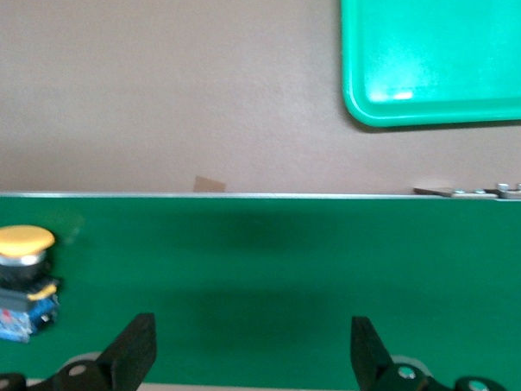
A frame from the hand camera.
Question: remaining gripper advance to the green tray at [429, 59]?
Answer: 14.3 centimetres from the fingertips.

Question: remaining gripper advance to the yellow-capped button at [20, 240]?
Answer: 7.2 centimetres from the fingertips.

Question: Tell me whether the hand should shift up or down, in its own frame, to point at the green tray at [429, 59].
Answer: The gripper should go up.

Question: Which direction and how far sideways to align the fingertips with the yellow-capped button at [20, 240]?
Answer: About 16.9 centimetres left, I think.

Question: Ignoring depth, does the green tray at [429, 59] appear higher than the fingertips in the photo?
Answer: Yes.

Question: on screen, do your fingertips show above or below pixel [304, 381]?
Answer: The fingertips appear above pixel [304, 381] in the shot.

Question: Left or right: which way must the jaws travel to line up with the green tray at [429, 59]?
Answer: Easy: right.

